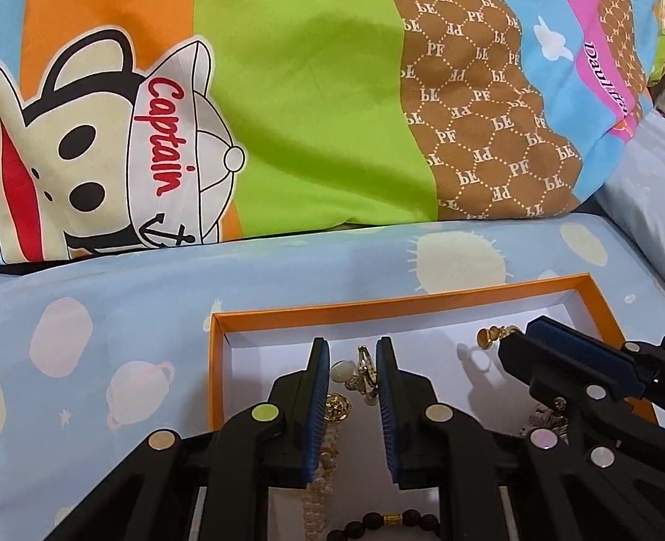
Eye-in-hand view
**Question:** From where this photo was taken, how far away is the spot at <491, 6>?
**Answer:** 22.3 cm

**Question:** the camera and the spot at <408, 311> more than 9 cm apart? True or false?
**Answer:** True

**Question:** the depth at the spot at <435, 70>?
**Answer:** 22.9 cm

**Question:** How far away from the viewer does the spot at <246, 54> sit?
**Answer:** 18.7 cm

